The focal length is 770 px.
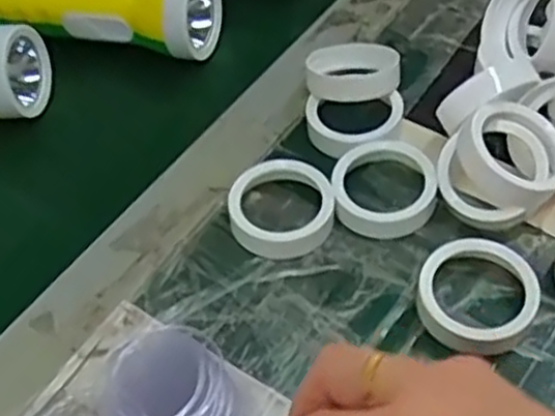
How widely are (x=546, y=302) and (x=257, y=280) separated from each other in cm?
13.7

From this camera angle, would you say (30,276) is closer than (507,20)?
No

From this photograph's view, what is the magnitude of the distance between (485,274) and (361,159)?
0.09 meters

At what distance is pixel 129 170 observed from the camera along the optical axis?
0.51 m

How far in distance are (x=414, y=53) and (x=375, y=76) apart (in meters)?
0.06

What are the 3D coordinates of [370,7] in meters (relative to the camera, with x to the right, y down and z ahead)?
(0.060, -0.130, 0.498)

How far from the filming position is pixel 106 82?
0.50 m

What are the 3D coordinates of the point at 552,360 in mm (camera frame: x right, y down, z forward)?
(123, 68, 342)

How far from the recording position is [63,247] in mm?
509

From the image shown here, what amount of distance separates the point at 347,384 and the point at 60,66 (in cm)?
31.1

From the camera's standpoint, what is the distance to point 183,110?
0.52 m

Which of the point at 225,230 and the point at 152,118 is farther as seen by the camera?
the point at 152,118

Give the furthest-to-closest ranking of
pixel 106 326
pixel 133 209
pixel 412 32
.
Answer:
1. pixel 412 32
2. pixel 133 209
3. pixel 106 326

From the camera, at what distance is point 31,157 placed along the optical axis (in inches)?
19.23

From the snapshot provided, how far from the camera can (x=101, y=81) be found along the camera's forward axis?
1.642 feet

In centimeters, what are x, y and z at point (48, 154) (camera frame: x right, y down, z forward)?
(-14.6, -3.4, 49.1)

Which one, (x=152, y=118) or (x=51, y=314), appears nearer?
(x=51, y=314)

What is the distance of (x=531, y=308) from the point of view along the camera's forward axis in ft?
1.13

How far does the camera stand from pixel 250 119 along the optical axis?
17.27 inches

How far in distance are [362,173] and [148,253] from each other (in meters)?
0.12

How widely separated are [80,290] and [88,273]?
10mm

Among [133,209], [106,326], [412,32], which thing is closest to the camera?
[106,326]

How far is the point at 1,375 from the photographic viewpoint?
1.162 ft
